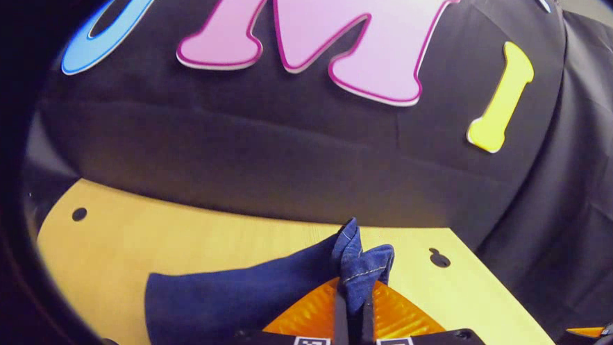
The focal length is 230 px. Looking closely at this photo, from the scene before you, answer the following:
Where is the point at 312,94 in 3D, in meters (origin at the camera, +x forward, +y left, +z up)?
(0.291, -0.004, 0.121)

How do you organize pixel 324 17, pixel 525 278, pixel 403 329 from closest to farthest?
pixel 403 329 → pixel 324 17 → pixel 525 278

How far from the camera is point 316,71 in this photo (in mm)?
268

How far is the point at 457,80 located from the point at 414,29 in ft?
0.380

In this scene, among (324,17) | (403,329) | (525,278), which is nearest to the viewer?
(403,329)

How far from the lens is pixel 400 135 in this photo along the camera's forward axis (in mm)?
332

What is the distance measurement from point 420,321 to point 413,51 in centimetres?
33.1

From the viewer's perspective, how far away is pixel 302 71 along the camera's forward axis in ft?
0.880

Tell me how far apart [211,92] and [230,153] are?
0.384ft

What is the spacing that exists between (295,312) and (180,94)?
33.4cm

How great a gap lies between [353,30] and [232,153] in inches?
10.72

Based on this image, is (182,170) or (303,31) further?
(182,170)

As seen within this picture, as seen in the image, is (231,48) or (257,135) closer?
(231,48)

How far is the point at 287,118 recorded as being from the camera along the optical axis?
1.029 feet

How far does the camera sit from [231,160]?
360 millimetres

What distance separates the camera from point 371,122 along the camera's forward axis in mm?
318

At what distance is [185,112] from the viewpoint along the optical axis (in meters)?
0.296

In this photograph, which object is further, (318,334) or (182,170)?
(182,170)

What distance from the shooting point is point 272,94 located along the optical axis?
289 mm

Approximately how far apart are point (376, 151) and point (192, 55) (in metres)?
0.337

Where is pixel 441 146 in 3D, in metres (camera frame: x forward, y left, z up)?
(0.341, -0.238, 0.057)

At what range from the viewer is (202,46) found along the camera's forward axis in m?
0.232

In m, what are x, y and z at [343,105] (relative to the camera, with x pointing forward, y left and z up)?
(0.301, -0.049, 0.108)
